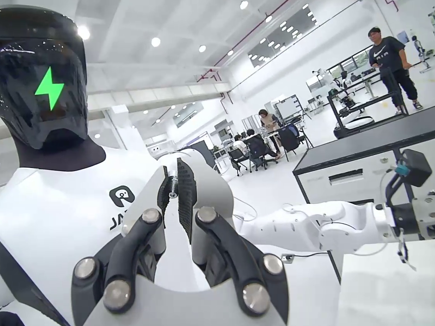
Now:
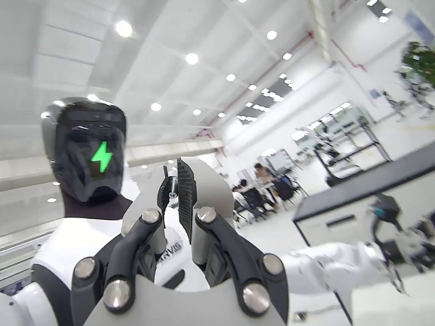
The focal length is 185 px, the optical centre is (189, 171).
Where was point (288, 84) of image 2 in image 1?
[311, 18]
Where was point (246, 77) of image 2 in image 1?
[262, 5]
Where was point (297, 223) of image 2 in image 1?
[298, 175]
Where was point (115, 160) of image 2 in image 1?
[72, 96]
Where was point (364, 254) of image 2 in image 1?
[371, 217]
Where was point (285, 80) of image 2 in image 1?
[309, 13]
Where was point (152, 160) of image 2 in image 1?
[154, 105]
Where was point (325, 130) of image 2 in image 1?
[343, 75]
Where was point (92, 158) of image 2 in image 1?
[37, 91]
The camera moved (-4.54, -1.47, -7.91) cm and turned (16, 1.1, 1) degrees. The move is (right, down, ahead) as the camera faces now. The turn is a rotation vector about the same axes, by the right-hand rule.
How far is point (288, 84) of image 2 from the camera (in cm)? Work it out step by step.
Same point in image 1: (311, 18)
Lens distortion: too large to triangulate
Depth by eye ≈ 530.9 cm
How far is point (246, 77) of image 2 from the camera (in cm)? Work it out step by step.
Same point in image 1: (262, 5)
Lens distortion: too large to triangulate
Depth by eye ≈ 510.6 cm
